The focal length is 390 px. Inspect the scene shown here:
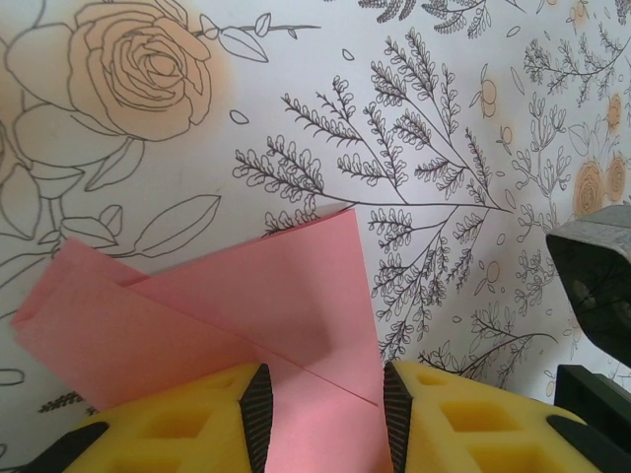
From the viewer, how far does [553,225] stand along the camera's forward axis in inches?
7.20

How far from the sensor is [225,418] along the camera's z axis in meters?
0.07

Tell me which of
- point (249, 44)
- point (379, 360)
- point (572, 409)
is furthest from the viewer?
point (572, 409)

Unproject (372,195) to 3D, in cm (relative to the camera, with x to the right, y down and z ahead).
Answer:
(1.6, -1.2, 11.2)

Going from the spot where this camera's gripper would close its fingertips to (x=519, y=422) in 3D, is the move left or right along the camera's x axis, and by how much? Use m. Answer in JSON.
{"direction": "right", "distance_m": 0.031}

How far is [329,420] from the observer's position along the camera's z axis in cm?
10.8

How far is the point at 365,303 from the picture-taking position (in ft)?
0.37

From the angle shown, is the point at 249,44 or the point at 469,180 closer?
the point at 249,44

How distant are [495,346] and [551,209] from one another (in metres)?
0.07

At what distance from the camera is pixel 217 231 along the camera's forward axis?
8.6cm

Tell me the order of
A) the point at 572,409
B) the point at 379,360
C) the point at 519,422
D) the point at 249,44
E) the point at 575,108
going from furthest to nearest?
the point at 575,108, the point at 572,409, the point at 379,360, the point at 249,44, the point at 519,422

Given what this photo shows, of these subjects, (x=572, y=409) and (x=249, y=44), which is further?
(x=572, y=409)

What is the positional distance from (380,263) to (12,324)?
0.289 ft

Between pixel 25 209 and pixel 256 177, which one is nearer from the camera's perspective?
pixel 25 209

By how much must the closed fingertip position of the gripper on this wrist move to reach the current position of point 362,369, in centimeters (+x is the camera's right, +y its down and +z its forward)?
(1.1, 0.5, 2.0)

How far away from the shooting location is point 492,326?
0.516 feet

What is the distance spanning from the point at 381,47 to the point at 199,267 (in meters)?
0.08

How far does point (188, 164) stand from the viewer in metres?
0.08

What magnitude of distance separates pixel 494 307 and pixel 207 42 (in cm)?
14.1

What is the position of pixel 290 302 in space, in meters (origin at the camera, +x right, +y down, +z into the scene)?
(-0.007, 0.016, 0.097)

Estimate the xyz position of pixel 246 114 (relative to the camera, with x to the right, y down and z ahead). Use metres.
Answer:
(-0.016, -0.028, 0.088)

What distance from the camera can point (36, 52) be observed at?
65 mm

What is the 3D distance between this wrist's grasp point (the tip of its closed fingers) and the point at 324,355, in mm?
11

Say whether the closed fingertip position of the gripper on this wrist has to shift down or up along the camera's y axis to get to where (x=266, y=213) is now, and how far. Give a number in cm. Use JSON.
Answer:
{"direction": "up", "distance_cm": 4.0}

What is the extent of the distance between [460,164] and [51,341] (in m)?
0.13

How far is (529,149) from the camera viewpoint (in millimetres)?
164

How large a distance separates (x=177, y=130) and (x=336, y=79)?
0.149 feet
